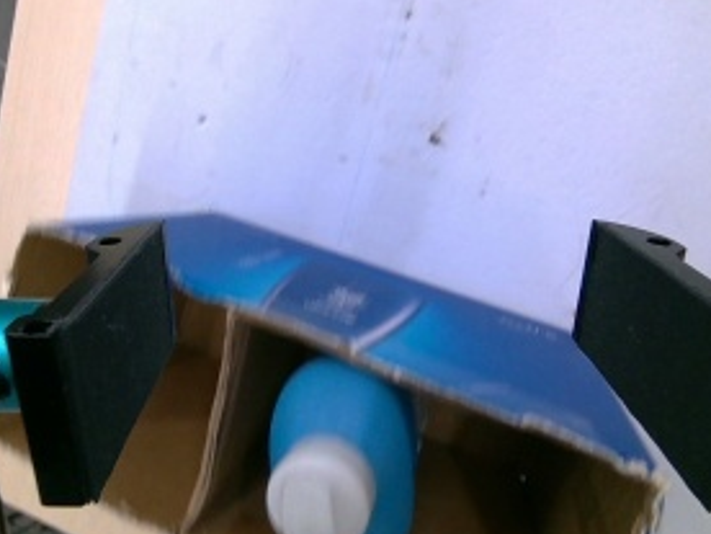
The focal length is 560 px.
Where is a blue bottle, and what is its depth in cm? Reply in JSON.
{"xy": [349, 437], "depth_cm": 17.7}
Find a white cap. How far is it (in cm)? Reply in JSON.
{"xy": [320, 496], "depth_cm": 16.6}
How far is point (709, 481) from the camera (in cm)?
7.5
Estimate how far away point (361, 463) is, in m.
0.171
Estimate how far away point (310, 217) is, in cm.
36.2
